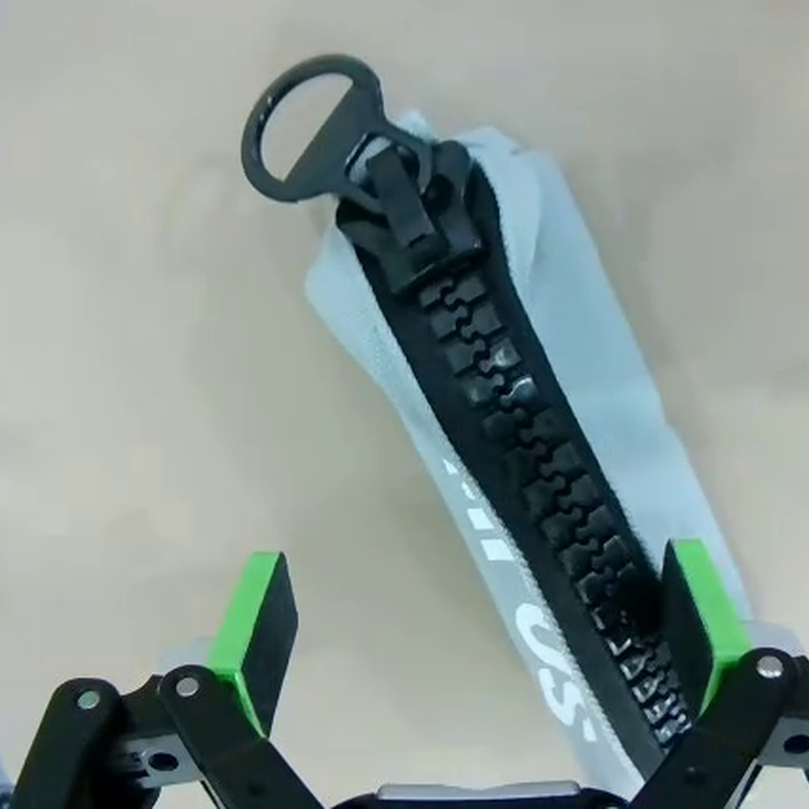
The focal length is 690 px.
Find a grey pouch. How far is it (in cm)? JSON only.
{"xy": [500, 348], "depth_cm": 13.8}
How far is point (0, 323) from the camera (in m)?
0.232
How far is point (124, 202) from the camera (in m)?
0.224
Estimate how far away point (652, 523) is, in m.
0.230
